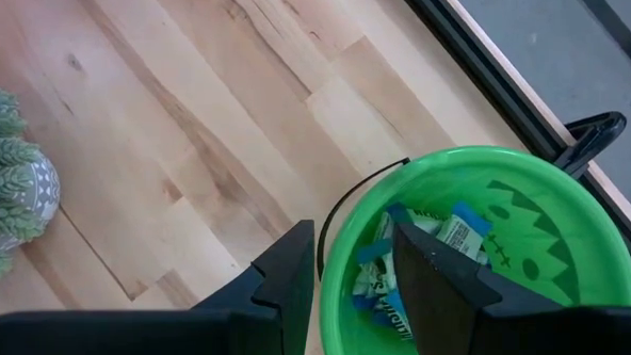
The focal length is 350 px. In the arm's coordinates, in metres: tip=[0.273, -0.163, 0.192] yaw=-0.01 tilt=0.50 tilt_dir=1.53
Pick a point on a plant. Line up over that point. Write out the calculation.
Plant: at (15, 221)
Spot straight below the gripper: (349, 236)
Error right in the picture ≈ -0.210 m
Error up in the picture ≈ 0.008 m
Picture right, in the arm's axes = (cos(yaw), sin(yaw)) = (cos(-0.01), sin(-0.01)) = (1.000, -0.010)
Picture up, in the arm's axes = (-sin(yaw), cos(yaw)) = (0.010, 1.000)
Move = error right * picture right + error up * picture up = -0.210 * (1.000, -0.010) + 0.008 * (0.010, 1.000) = (-0.210, 0.010) m
New position = tip + move = (0.273, -0.163) + (-0.210, 0.010) = (0.063, -0.153) m
Length of the move = sqrt((-0.210)^2 + 0.010^2) = 0.210 m
Lined up before moving (within 0.02 m)? 0.210 >= 0.02, so no
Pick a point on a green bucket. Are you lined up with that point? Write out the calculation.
Green bucket: at (555, 245)
Spot straight below the gripper: (349, 236)
Error right in the picture ≈ 0.132 m
Error up in the picture ≈ -0.007 m
Picture right, in the arm's axes = (cos(yaw), sin(yaw)) = (cos(-0.01), sin(-0.01)) = (1.000, -0.010)
Picture up, in the arm's axes = (-sin(yaw), cos(yaw)) = (0.010, 1.000)
Move = error right * picture right + error up * picture up = 0.132 * (1.000, -0.010) + (-0.007) * (0.010, 1.000) = (0.132, -0.008) m
New position = tip + move = (0.273, -0.163) + (0.132, -0.008) = (0.405, -0.171) m
Length of the move = sqrt(0.132^2 + (-0.008)^2) = 0.132 m
Lined up (within 0.02 m)? 0.132 >= 0.02, so no
